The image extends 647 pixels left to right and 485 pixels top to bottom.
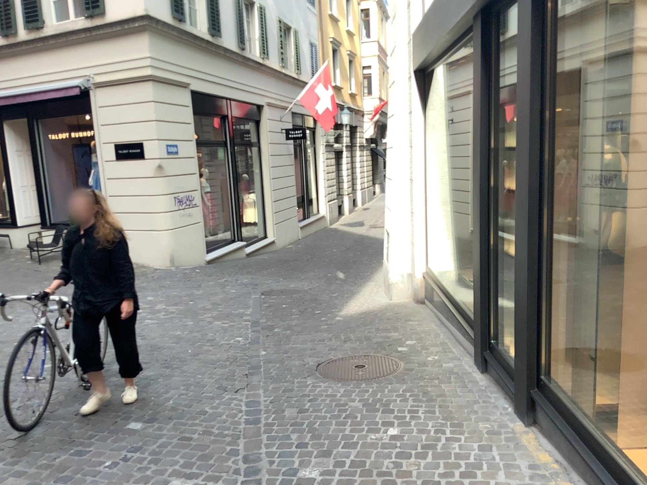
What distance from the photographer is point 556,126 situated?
9.84 ft

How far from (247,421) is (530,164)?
2.42 meters

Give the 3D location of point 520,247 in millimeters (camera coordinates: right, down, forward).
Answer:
(1157, 28, 3055)

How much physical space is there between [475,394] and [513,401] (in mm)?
432

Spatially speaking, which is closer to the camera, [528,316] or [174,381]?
[528,316]

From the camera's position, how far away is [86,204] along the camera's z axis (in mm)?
3787

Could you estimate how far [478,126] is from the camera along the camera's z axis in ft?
13.1

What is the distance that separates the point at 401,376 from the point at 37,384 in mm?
2909

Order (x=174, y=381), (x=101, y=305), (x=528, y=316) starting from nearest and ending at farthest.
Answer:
(x=528, y=316), (x=101, y=305), (x=174, y=381)

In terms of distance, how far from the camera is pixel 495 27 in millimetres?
3787

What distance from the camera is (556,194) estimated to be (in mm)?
3053

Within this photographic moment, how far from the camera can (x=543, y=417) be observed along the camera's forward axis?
10.1 ft

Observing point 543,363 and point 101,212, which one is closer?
point 543,363

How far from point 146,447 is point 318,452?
1.06m

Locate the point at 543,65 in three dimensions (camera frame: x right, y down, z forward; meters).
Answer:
(1.22, -0.96, 2.88)

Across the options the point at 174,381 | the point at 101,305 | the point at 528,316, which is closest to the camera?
the point at 528,316

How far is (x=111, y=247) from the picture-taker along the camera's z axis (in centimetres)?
379

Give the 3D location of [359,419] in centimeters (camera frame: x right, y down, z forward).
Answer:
(27, 116, 350)

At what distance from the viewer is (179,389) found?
168 inches

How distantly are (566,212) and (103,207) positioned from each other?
3.06 m

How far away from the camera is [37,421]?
3.62m

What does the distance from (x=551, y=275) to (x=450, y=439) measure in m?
1.11
